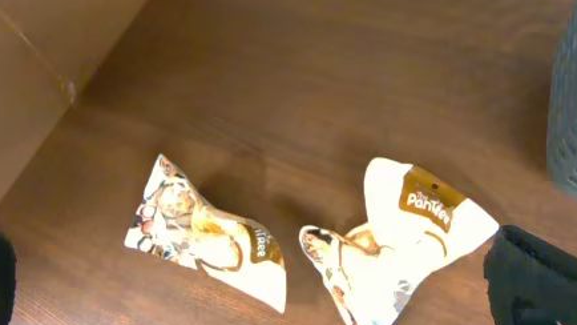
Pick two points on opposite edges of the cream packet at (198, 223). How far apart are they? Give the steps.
Actual span ≈ 18.1 cm
Edges: (142, 200), (282, 259)
Span in the image = √((282 − 142)² + (259 − 200)²) = 152 px
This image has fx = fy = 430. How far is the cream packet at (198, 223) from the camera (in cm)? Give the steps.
Depth = focal length × actual span / span in the image = 430 × 18.1 / 152 = 51.2 cm
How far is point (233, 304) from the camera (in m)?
0.490
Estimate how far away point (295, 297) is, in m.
0.483
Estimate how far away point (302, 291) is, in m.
0.486
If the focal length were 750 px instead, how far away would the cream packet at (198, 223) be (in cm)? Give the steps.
Depth = focal length × actual span / span in the image = 750 × 18.1 / 152 = 89.3 cm
